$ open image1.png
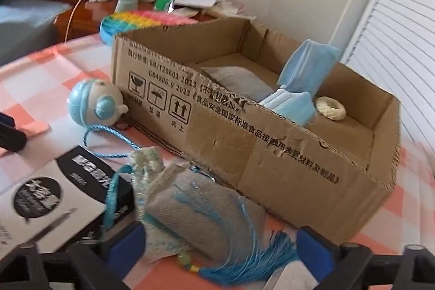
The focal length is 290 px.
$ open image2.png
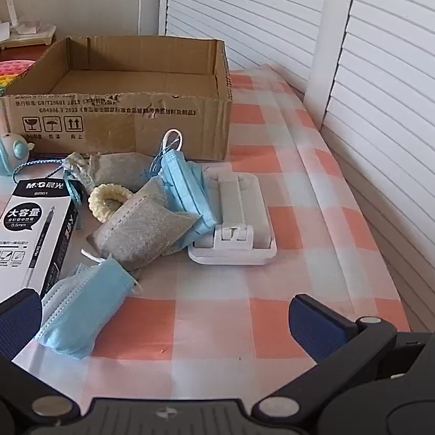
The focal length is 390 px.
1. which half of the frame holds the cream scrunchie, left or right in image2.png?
left
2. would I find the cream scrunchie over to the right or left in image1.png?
right
